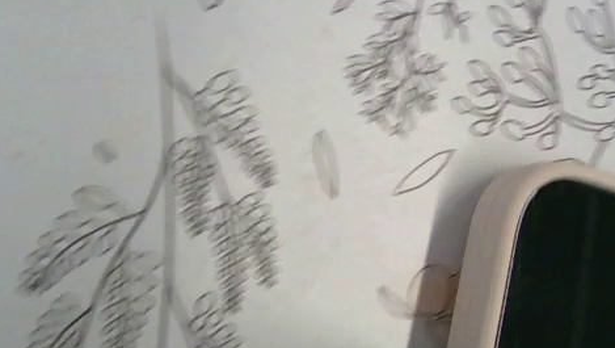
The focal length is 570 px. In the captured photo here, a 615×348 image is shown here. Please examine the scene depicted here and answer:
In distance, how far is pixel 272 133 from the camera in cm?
9.3

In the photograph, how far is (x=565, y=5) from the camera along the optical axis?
0.114 meters

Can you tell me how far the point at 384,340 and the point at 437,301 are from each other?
0.012 metres

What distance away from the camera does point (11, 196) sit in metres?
0.082

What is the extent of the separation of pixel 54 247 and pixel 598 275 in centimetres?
9.1

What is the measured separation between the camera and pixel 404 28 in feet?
0.335

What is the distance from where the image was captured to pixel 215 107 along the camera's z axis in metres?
0.091

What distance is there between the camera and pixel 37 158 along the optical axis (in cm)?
8.3

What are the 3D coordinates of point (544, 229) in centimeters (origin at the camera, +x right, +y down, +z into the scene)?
(4.2, 1.0, 9.6)

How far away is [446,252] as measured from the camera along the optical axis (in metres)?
0.101

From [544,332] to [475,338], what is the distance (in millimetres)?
14

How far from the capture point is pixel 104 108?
0.283ft

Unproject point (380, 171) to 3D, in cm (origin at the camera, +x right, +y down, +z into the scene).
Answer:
(1.3, 0.0, 9.8)

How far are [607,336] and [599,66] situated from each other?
0.057m

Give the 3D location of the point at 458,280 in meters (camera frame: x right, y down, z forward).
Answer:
(0.028, 0.020, 0.101)

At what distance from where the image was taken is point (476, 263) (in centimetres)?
9.6

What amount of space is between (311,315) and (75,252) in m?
0.036
